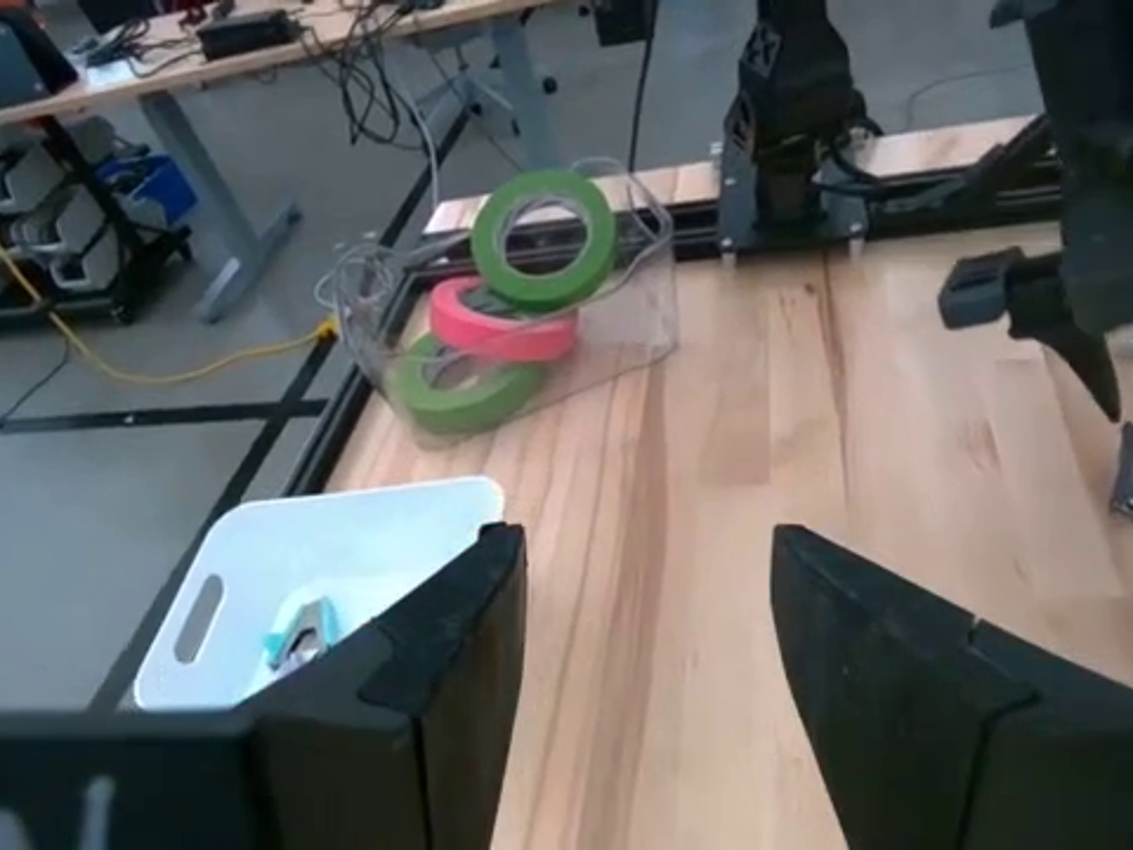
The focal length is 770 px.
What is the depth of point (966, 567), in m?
0.427
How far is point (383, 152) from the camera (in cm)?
336.7
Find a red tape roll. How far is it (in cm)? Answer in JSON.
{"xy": [501, 338], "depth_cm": 58.5}
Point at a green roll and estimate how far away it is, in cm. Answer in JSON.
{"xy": [539, 293], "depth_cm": 60.6}
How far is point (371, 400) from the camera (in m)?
0.668
